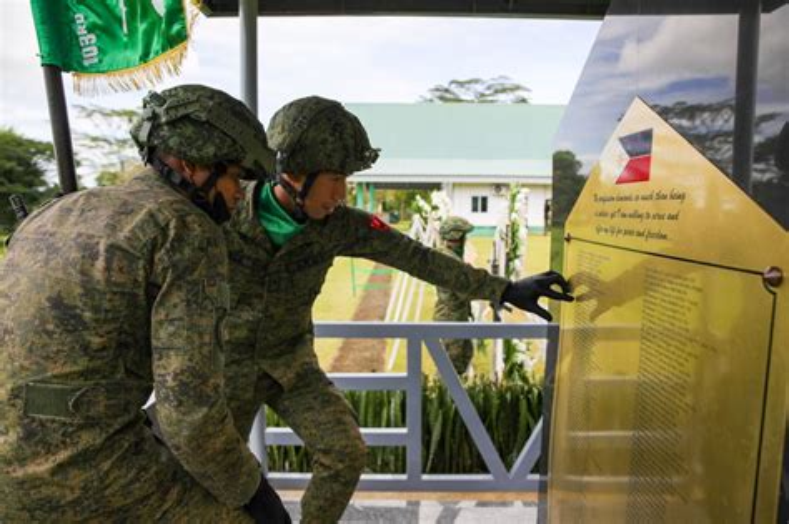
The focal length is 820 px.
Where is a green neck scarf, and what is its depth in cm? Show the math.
Location: (275, 218)
Edge pixels: (263, 188), (287, 240)
Size in pixels = sqrt((287 - 263)^2 + (240 - 188)^2) = 57 px
Physical size: about 14.5 cm
Depth = focal length * physical size / size in pixels = 820 * 14.5 / 57 = 208.6 cm
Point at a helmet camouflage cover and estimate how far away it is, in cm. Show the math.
Location: (202, 128)
Edge pixels: (142, 113), (273, 153)
Size in pixels = sqrt((273 - 142)^2 + (153 - 113)^2) = 137 px
Physical size: about 27.1 cm
Depth = focal length * physical size / size in pixels = 820 * 27.1 / 137 = 162.2 cm
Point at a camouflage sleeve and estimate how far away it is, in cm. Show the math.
Location: (195, 363)
Edge pixels: (178, 220), (218, 499)
Size in pixels = sqrt((218 - 178)^2 + (499 - 220)^2) = 282 px
Physical size: about 53.3 cm
Depth = focal length * physical size / size in pixels = 820 * 53.3 / 282 = 155.0 cm
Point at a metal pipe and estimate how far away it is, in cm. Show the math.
Location: (60, 128)
Edge pixels: (50, 65), (70, 192)
Size in pixels = sqrt((70 - 50)^2 + (192 - 65)^2) = 129 px
Physical size: about 31.7 cm
Depth = focal length * physical size / size in pixels = 820 * 31.7 / 129 = 201.5 cm
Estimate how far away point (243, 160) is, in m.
1.653
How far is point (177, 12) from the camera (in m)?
2.437
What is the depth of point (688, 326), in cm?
139.0
